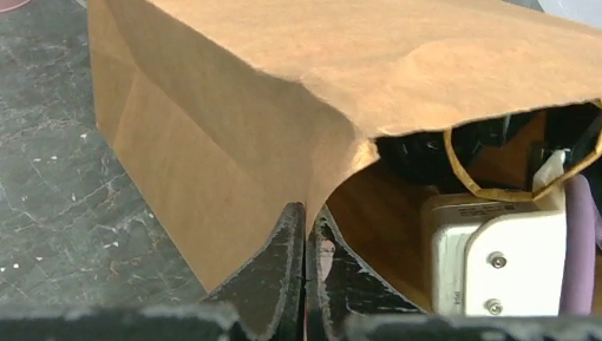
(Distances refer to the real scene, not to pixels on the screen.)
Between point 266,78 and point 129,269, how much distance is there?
9.88 inches

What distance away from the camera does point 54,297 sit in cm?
32.9

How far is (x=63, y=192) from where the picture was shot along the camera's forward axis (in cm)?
35.5

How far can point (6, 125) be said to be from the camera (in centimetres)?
35.6

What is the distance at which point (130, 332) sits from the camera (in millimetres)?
34

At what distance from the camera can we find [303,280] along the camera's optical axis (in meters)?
0.097

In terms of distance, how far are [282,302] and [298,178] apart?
68mm

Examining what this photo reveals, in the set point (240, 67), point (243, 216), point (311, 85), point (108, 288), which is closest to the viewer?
point (311, 85)

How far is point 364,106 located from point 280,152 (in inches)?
1.41

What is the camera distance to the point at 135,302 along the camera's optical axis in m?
0.348

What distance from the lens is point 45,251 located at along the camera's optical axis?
1.105 feet

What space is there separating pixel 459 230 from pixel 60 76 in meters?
0.330

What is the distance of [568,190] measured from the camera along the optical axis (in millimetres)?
194

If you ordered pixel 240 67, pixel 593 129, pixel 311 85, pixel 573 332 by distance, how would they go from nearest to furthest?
pixel 573 332, pixel 311 85, pixel 240 67, pixel 593 129

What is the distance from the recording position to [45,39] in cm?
39.1

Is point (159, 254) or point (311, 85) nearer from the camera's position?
point (311, 85)

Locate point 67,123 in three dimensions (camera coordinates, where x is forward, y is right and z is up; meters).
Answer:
(0.374, -0.170, 0.035)

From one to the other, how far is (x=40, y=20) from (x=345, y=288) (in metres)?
0.397

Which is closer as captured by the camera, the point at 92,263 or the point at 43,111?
the point at 92,263

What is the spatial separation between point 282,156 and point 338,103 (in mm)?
32

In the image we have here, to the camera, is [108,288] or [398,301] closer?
[398,301]

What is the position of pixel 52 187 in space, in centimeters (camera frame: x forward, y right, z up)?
(35.4, -17.0, -1.1)

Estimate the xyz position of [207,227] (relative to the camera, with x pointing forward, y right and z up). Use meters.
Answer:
(0.212, -0.038, -0.023)
